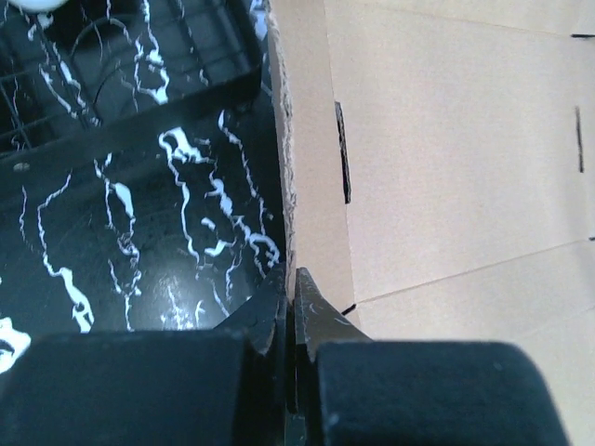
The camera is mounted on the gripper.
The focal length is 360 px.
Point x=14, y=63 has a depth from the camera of 257 mm.
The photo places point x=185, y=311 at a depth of 276 mm.
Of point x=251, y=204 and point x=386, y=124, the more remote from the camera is point x=251, y=204.
